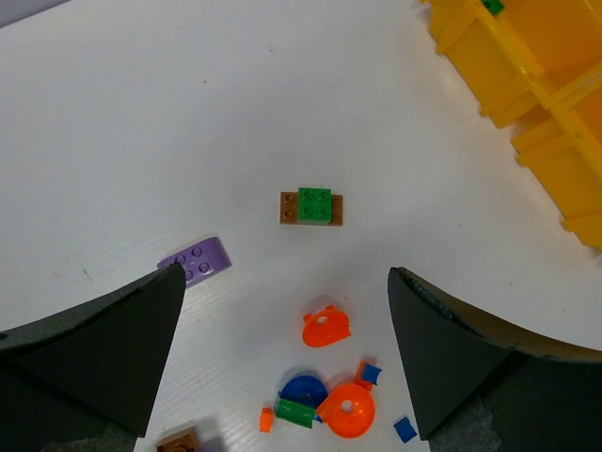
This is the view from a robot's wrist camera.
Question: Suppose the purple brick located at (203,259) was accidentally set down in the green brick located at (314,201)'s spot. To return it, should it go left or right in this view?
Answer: Left

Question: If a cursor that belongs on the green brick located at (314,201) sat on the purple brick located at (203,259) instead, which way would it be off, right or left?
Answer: Left

